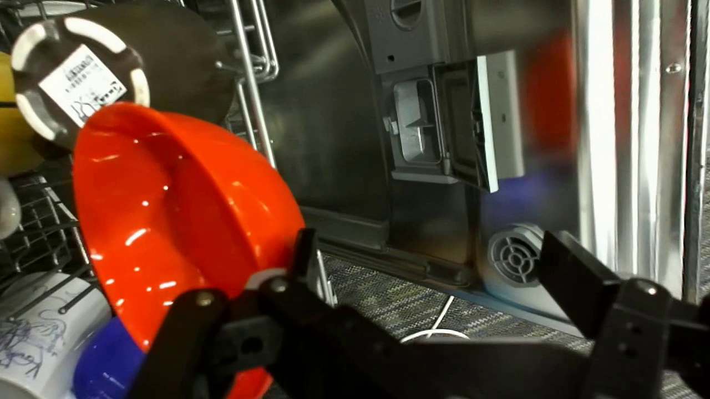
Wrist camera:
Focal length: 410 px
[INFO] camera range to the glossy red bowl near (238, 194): 14 centimetres
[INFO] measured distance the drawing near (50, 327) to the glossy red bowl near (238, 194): 24 centimetres
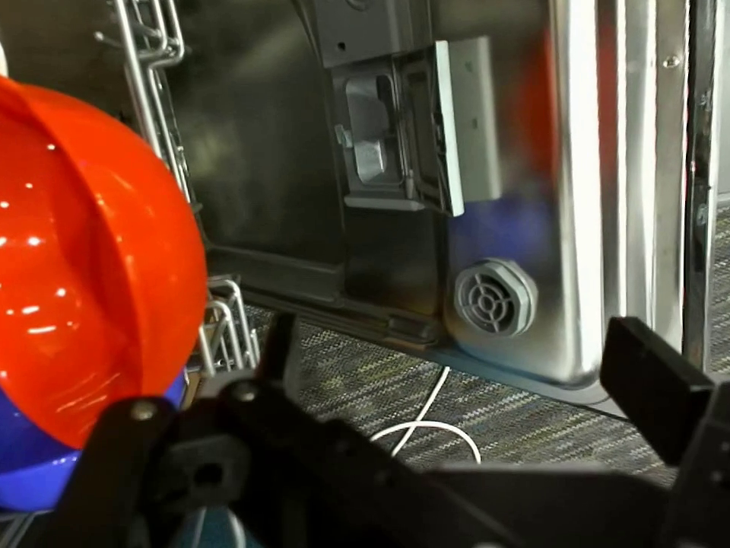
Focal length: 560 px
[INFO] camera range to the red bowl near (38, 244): 22 centimetres
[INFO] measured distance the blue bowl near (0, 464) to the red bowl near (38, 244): 11 centimetres
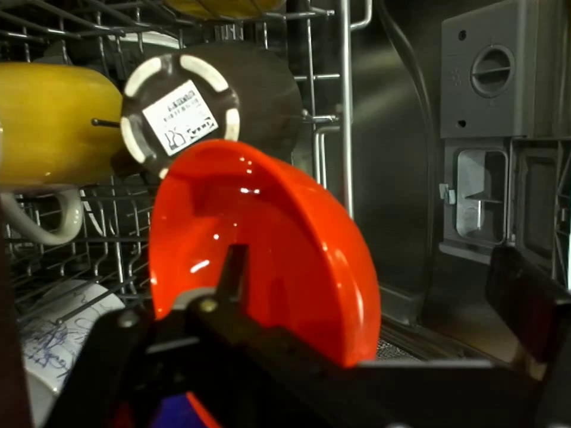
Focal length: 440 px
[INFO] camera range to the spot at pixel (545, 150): 30 centimetres
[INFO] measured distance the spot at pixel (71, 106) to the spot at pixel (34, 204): 12 centimetres
